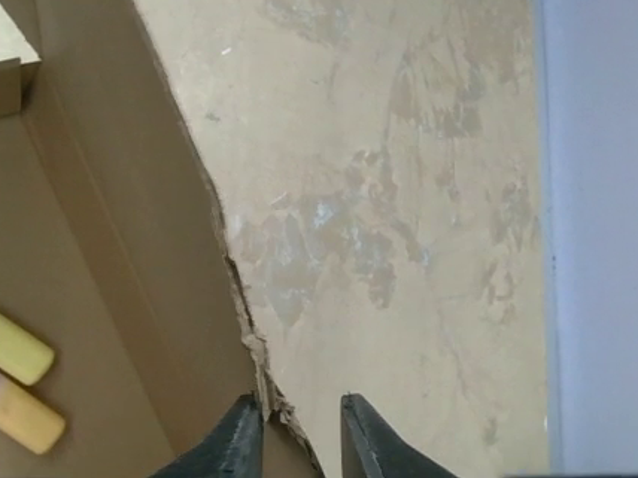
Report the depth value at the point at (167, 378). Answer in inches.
15.1
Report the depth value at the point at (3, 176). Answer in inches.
15.2
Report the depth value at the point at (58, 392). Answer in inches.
15.0
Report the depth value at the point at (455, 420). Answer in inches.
20.8
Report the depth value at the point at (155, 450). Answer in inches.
15.9
